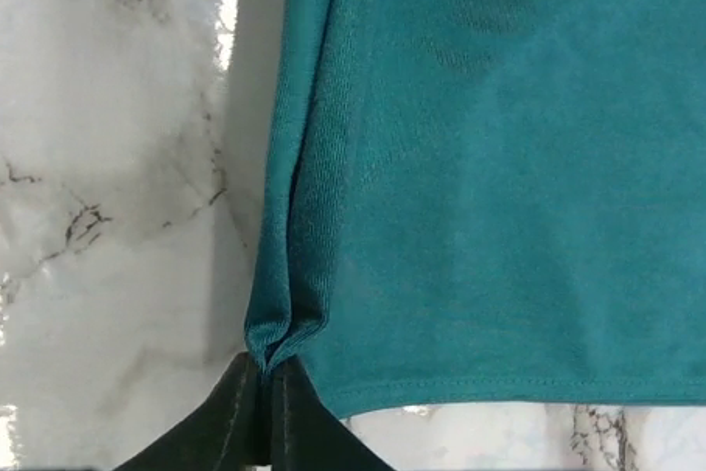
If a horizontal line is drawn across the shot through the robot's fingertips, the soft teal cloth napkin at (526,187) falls above it.
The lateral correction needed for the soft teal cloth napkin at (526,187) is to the right.
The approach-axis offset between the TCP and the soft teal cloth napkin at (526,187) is 61 millimeters.
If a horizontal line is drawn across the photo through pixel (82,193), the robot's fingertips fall below it.
